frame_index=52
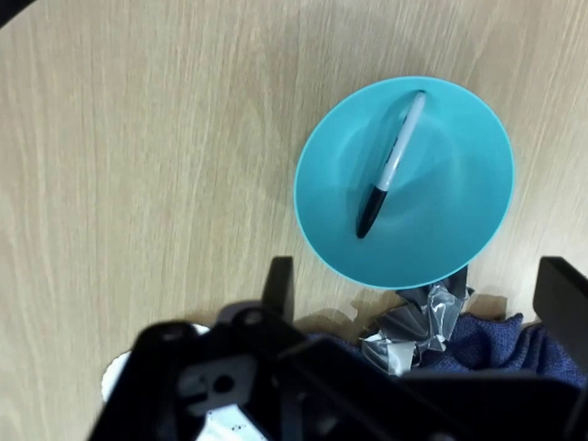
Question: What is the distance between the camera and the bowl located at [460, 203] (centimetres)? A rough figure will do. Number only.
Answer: 38

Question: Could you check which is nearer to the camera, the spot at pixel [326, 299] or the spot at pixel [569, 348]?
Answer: spot at pixel [569, 348]

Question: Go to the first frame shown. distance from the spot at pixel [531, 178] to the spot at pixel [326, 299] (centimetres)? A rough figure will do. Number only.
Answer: 22

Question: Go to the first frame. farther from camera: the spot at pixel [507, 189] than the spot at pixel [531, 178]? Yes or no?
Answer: no

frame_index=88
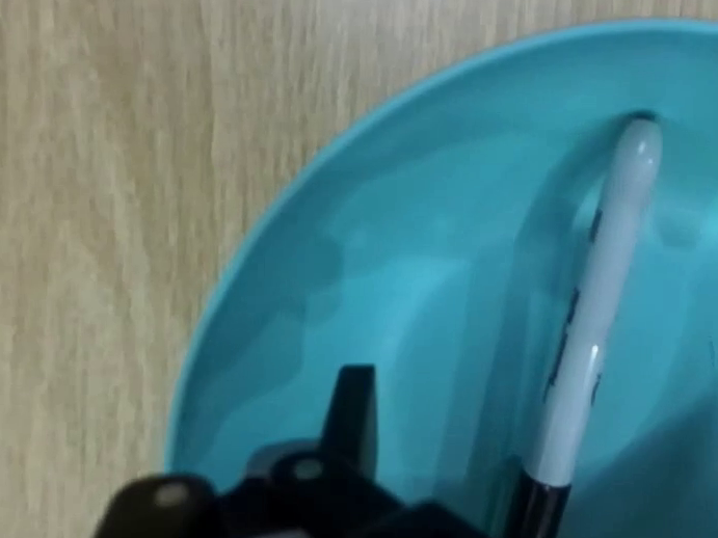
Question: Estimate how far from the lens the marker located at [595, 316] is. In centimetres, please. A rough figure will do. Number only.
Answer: 16

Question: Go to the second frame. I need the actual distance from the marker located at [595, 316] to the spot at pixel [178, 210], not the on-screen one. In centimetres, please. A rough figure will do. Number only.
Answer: 10

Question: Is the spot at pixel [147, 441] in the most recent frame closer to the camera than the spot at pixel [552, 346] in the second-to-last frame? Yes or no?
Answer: yes

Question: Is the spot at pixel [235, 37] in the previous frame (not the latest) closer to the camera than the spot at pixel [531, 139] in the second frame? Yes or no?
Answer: no

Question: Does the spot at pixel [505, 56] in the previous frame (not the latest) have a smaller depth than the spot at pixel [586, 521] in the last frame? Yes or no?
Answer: no

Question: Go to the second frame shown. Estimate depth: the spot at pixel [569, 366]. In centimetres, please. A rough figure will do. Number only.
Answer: 16

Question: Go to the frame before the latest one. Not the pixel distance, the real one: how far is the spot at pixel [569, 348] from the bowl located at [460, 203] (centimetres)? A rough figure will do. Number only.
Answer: 27

